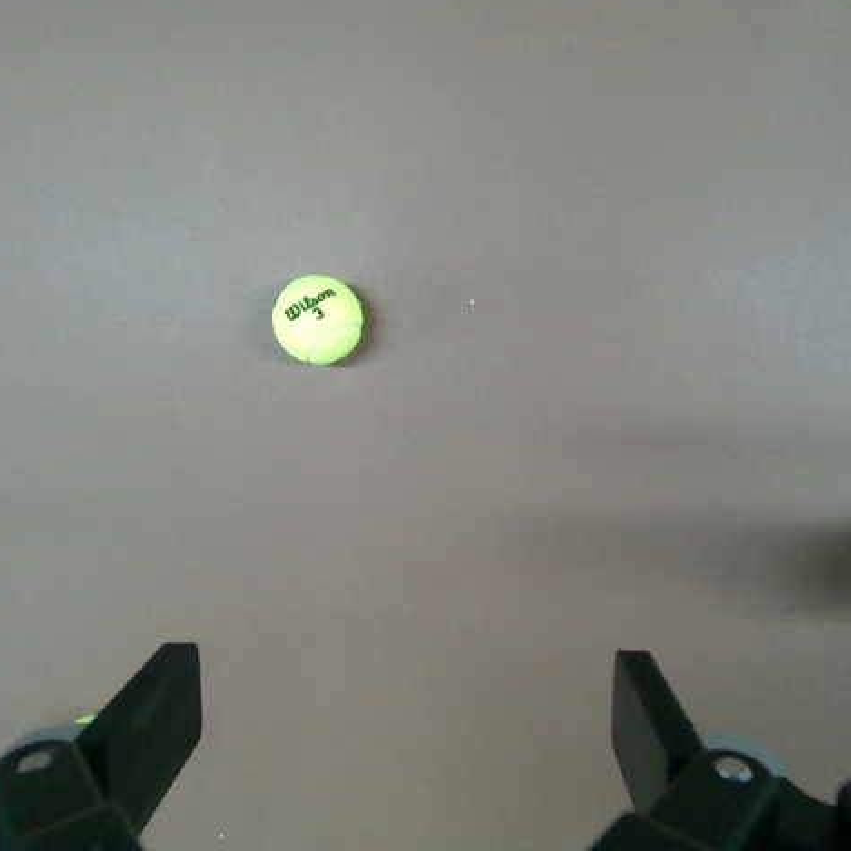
A grasp on the Wilson ball requires a jaw opening of about 69 millimeters.
